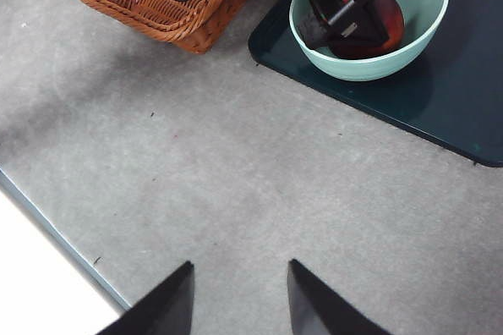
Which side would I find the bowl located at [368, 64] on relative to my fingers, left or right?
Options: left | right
right

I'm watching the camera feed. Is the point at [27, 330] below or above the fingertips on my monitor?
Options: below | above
below

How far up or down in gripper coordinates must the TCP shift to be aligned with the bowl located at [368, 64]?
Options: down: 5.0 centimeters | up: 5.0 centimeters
up: 5.0 centimeters

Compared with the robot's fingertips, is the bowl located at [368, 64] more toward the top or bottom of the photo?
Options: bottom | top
top

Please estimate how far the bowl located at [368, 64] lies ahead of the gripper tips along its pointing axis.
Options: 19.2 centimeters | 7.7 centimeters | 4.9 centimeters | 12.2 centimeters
19.2 centimeters

